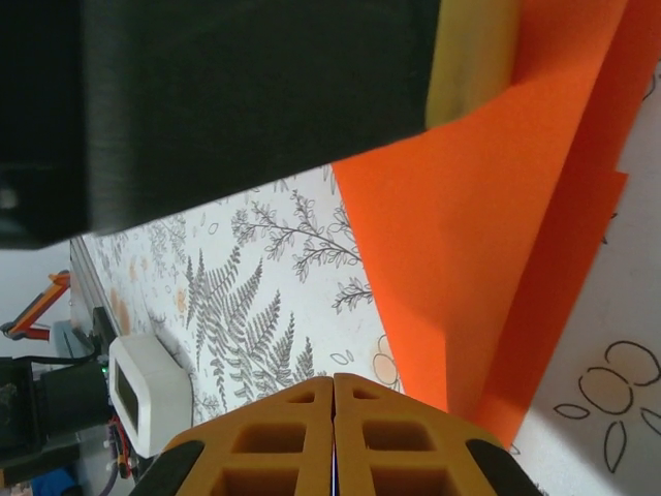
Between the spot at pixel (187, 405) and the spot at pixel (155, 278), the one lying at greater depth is the spot at pixel (155, 278).
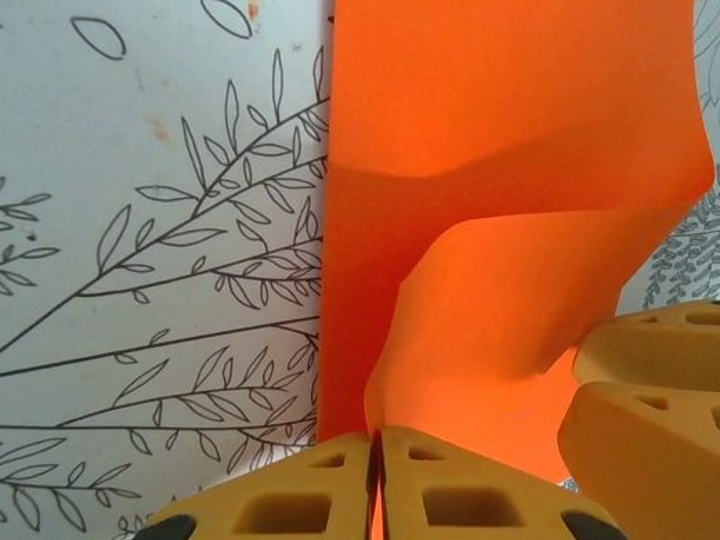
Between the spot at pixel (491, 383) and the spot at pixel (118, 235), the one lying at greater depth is the spot at pixel (491, 383).
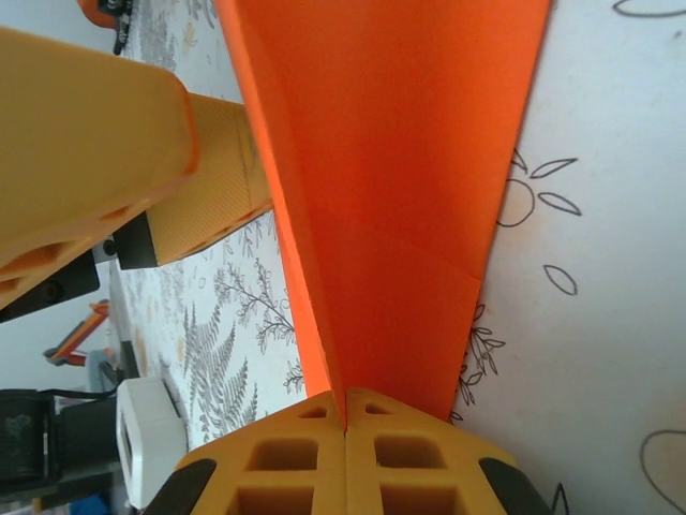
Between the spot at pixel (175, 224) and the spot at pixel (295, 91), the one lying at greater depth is the spot at pixel (175, 224).
